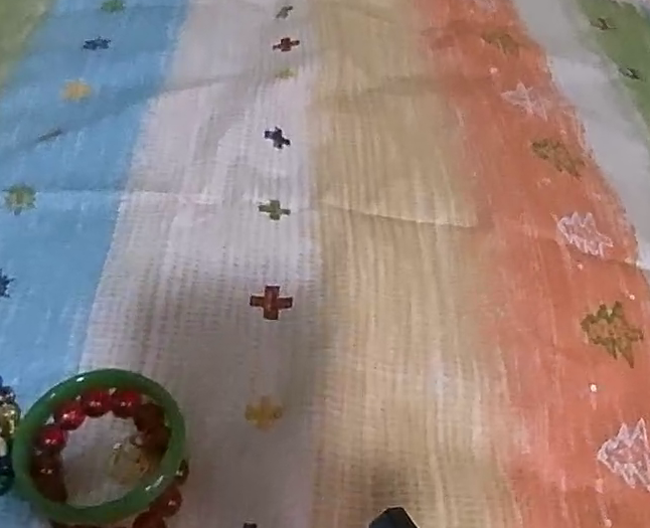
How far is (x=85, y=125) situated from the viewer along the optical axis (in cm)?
36.2

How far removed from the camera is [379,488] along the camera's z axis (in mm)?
241

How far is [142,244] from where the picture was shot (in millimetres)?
303

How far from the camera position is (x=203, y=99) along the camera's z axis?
0.382m

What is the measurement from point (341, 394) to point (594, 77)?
0.392 meters

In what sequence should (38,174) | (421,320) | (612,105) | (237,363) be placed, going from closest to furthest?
1. (237,363)
2. (421,320)
3. (38,174)
4. (612,105)

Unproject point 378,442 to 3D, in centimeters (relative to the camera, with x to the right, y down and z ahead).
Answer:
(2.4, 7.4, 25.4)

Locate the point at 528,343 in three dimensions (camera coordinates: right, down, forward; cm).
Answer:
(10.4, 3.6, 29.9)

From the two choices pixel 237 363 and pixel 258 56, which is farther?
pixel 258 56

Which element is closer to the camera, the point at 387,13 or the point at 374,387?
the point at 374,387

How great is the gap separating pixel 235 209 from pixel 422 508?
178 millimetres

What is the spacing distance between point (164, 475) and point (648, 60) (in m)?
0.582

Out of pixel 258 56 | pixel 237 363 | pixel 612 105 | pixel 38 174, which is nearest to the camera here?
pixel 237 363

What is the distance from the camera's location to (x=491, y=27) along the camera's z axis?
51.0 cm

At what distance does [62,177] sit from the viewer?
0.329 meters

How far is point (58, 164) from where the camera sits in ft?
1.100

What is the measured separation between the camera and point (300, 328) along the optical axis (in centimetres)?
28.4

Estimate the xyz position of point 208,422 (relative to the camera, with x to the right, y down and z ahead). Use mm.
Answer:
(-48, 66, 248)

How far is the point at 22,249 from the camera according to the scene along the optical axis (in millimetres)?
295

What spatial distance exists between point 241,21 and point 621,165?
0.300 metres

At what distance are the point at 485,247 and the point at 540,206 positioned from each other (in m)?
0.061

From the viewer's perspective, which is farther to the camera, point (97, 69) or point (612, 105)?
point (612, 105)

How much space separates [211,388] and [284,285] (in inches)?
2.57
